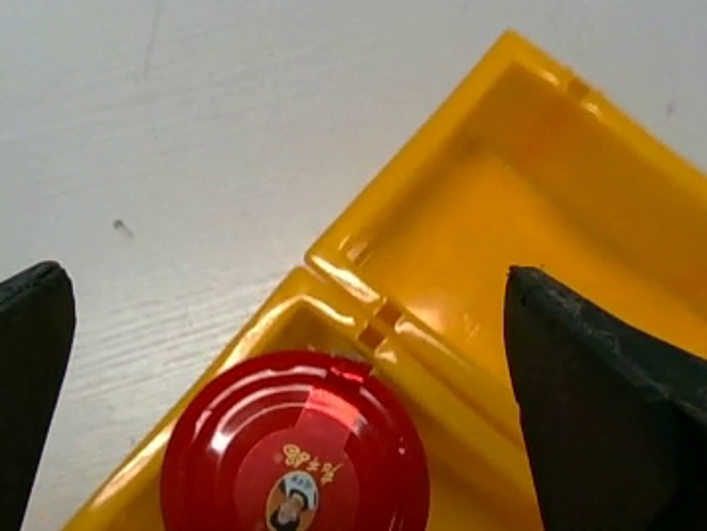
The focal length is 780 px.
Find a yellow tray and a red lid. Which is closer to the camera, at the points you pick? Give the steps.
Yellow tray: pixel (528, 168), depth ≈ 34.6 cm
Red lid: pixel (295, 472), depth ≈ 18.6 cm
Comparison: 18.6 < 34.6
Answer: red lid
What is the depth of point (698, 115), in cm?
37.0
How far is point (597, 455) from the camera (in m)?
0.10
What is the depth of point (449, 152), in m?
0.29
